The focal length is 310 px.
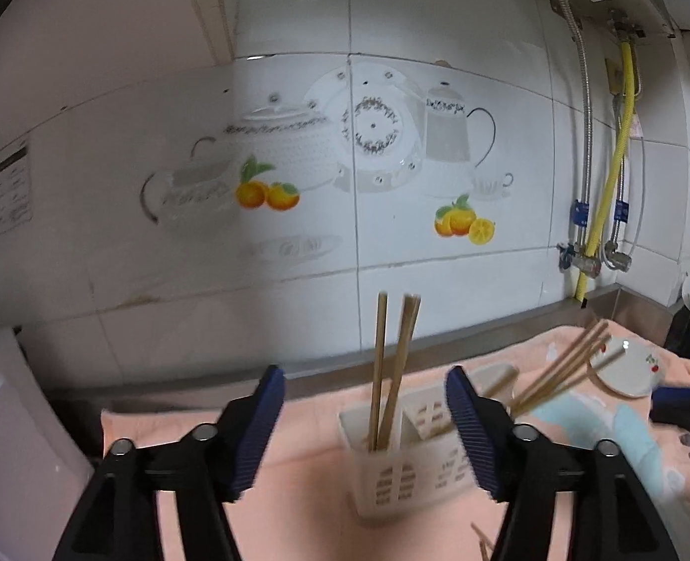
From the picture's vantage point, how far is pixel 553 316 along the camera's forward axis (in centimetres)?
45.1

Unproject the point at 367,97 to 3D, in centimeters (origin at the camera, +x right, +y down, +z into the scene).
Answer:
(2.1, -19.8, 29.1)

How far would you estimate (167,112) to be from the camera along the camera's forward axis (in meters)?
0.242

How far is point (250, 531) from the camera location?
0.799 feet

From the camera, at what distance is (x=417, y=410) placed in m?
0.280

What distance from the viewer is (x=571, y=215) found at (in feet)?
1.378

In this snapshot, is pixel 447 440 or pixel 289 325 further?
pixel 289 325

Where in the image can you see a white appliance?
(8, 419)

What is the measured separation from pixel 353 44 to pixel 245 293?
304mm

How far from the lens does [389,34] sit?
0.874 feet

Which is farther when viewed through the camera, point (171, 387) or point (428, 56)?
point (171, 387)

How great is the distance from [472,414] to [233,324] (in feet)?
0.996

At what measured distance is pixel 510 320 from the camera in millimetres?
432

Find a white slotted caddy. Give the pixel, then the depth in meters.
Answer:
[402, 474], 0.222 meters

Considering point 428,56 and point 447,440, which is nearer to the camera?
point 447,440

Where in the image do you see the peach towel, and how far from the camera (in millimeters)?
(312, 544), 232 millimeters

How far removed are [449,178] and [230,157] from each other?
0.828 feet

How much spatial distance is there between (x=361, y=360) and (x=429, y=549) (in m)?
0.243

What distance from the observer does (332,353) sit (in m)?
0.384

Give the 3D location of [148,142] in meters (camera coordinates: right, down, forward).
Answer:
(-0.204, -0.143, 0.247)
